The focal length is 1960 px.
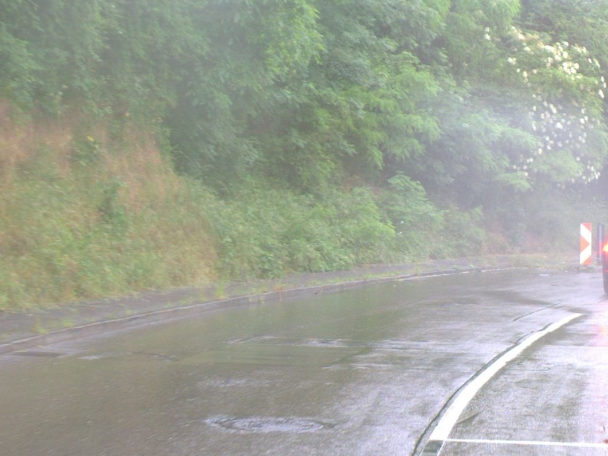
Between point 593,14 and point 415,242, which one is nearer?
point 415,242

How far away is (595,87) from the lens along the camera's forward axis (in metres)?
51.9

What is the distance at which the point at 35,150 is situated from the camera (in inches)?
1091

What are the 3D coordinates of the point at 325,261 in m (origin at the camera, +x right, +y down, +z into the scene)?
(0.41, 0.66, 38.53)

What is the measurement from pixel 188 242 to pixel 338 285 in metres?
3.53

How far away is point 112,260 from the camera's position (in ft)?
95.9

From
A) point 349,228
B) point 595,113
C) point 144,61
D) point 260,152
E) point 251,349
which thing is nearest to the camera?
point 144,61

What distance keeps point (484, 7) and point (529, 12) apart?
1223mm

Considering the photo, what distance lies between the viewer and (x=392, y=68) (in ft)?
154

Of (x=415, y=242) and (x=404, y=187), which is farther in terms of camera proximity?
(x=404, y=187)

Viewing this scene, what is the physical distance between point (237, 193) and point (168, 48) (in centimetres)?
512

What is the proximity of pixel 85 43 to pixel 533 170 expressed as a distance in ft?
70.2

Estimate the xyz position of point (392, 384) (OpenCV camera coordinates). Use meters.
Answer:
(0.79, 1.39, 17.56)

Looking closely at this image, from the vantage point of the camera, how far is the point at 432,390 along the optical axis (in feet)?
56.5

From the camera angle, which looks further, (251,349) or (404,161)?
(404,161)

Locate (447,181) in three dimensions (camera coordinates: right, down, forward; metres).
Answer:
(3.54, -1.13, 48.51)

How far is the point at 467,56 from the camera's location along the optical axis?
5155 centimetres

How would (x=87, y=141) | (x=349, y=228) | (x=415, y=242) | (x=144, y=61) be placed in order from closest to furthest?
(x=87, y=141), (x=144, y=61), (x=349, y=228), (x=415, y=242)

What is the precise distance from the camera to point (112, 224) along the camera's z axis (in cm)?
3007

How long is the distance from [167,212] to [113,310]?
265 inches

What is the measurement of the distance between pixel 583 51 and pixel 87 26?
26181 mm

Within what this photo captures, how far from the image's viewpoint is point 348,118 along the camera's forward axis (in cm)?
4226

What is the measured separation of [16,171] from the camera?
26.8 meters
